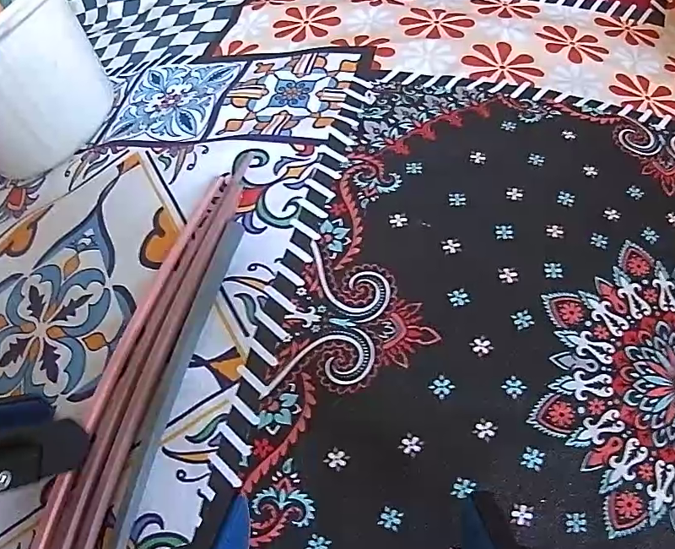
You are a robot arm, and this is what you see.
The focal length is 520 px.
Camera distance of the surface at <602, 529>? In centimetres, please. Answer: 12.1 cm or so.
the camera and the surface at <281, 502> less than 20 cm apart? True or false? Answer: True
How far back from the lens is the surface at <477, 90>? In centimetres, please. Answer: Around 22.3 cm.
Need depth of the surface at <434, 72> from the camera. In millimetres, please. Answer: That's 235 mm.
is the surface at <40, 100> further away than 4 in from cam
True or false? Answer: True
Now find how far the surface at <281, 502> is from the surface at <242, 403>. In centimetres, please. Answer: That's roughly 3.5 cm.
